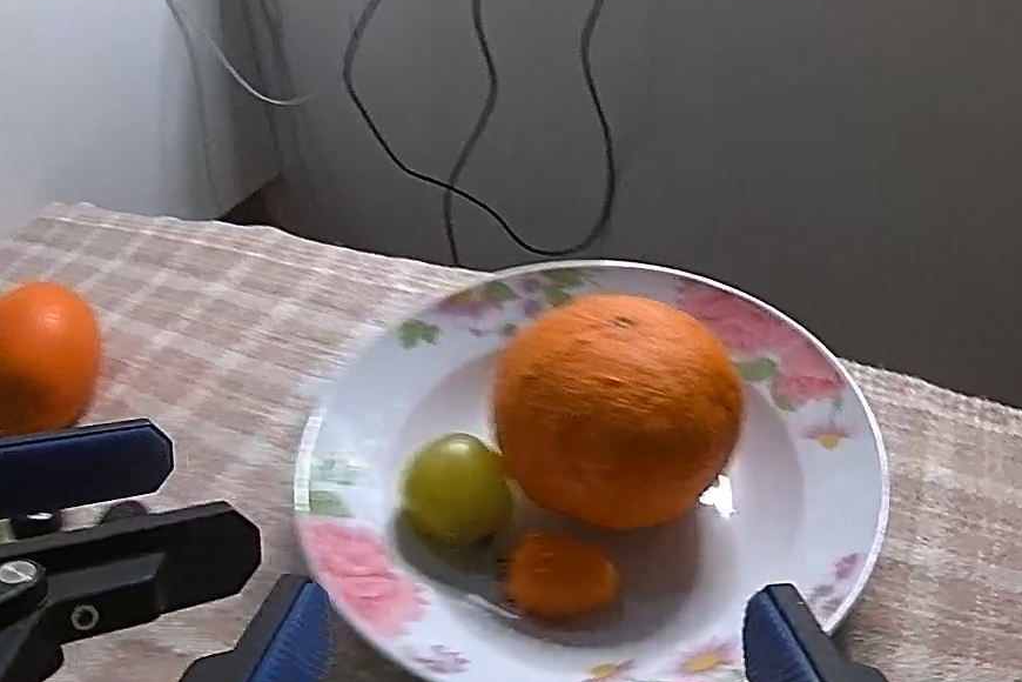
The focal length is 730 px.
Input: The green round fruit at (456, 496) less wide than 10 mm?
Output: No.
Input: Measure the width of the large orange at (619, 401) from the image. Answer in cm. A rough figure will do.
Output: About 7 cm.
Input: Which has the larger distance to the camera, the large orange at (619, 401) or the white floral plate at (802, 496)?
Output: The white floral plate.
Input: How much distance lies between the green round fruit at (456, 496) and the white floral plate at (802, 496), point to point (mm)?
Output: About 105 mm.
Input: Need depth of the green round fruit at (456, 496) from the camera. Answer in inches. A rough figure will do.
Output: About 8 in.
